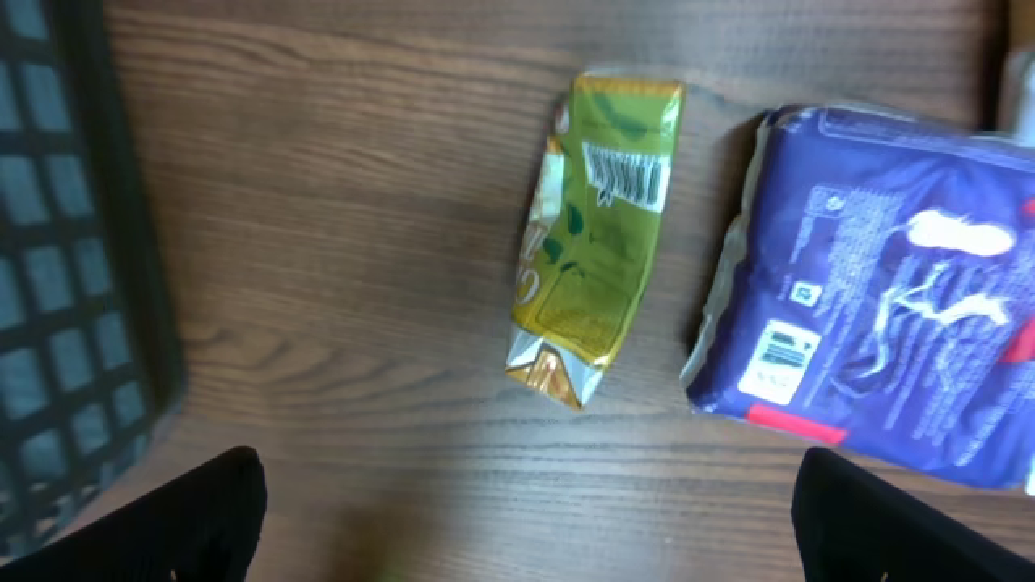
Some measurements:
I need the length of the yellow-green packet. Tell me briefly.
It's 12.4 centimeters long.
